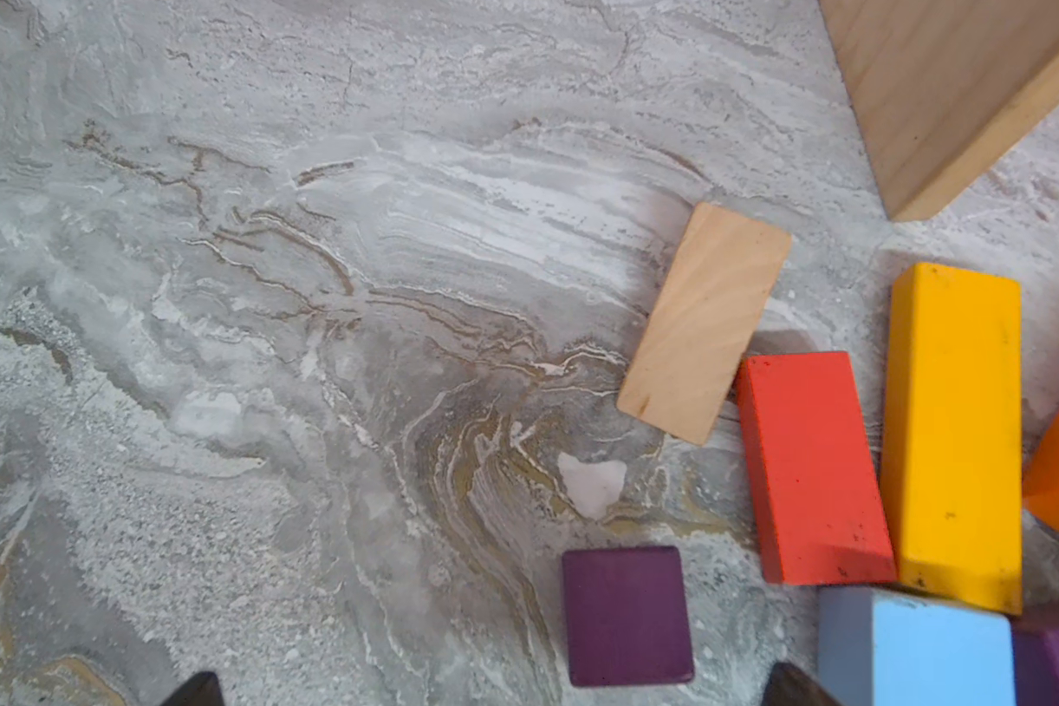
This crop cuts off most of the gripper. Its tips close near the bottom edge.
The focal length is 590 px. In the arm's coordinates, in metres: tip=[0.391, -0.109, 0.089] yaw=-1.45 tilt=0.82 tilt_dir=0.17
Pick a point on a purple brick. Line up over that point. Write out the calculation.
Purple brick: pixel (626, 594)
Spot straight below the gripper: (510, 647)
Gap right in the picture ≈ 0.029 m
Gap up in the picture ≈ 0.014 m
Picture right, in the arm's axes = (cos(yaw), sin(yaw)) = (cos(-1.45), sin(-1.45)) = (0.121, -0.993)
Picture up, in the arm's axes = (-sin(yaw), cos(yaw)) = (0.993, 0.121)
Move = gap right * picture right + gap up * picture up = 0.029 * (0.121, -0.993) + 0.014 * (0.993, 0.121) = (0.017, -0.027) m
Goal = tip + move = (0.391, -0.109) + (0.017, -0.027) = (0.408, -0.136) m
Distance to move = sqrt(0.017^2 + (-0.027)^2) = 0.032 m
Already lined up (within 0.02 m)? 0.032 >= 0.02, so no
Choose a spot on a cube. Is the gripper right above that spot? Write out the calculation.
Cube: pixel (914, 659)
Spot straight below the gripper: (510, 647)
Gap right in the picture ≈ 0.094 m
Gap up in the picture ≈ 0.001 m
Picture right, in the arm's axes = (cos(yaw), sin(yaw)) = (cos(-1.45), sin(-1.45)) = (0.121, -0.993)
Picture up, in the arm's axes = (-sin(yaw), cos(yaw)) = (0.993, 0.121)
Move = gap right * picture right + gap up * picture up = 0.094 * (0.121, -0.993) + 0.001 * (0.993, 0.121) = (0.012, -0.093) m
Goal = tip + move = (0.391, -0.109) + (0.012, -0.093) = (0.403, -0.202) m
Distance to move = sqrt(0.012^2 + (-0.093)^2) = 0.094 m
Lined up (within 0.02 m)? 0.094 >= 0.02, so no
